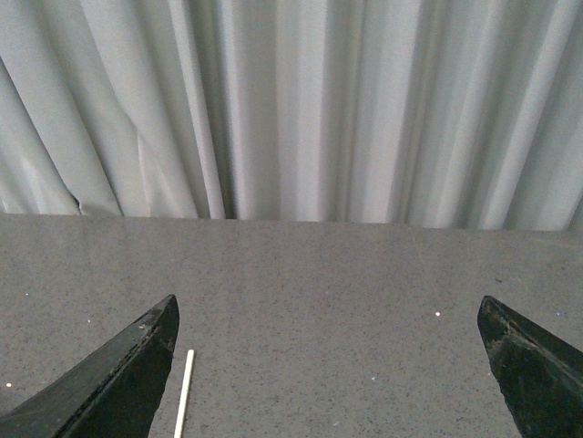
- What is the Euclidean distance from the gripper fingertips to the point @ (185, 402)? Use cm. Format: JSON
- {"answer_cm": 34.2}
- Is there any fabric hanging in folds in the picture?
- Yes, pale grey fabric hangs in folds across the background.
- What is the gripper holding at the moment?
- Nothing.
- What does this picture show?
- A speckled grey surface with a thin pale stick on it, pale grey curtains behind it, and two dark gripper fingers at the lower edges.
